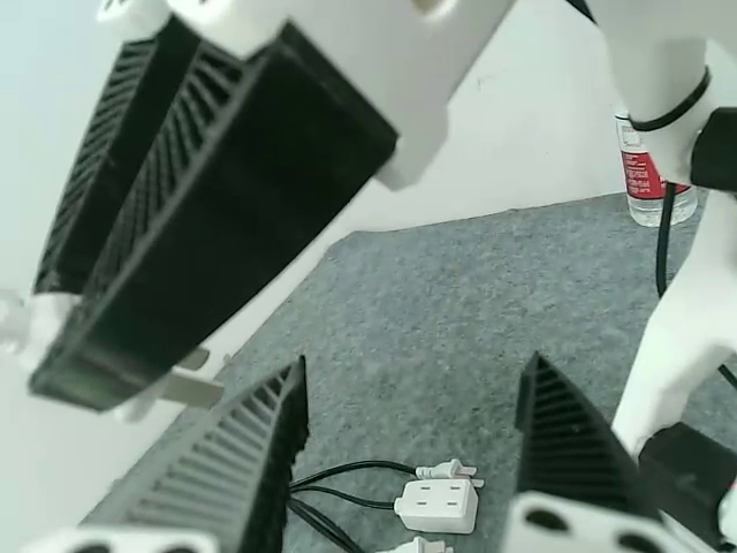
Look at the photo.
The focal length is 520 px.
- Identify the one closer to the camera: the red label near (641,173) or the spot at (507,421).
- the spot at (507,421)
- Looking at this photo, would you say the grey mat near (461,312) is nearer to the camera than the spot at (67,369)? (yes/no)
- no
- Depth reading at the spot at (112,252)? (in centimetres)
- 7.5 centimeters
- Which one's further back, the spot at (22,379) or the spot at (562,194)?
- the spot at (562,194)
- What is the distance between the camera and the spot at (425,416)? (in centimetres)
- 44.6 centimeters
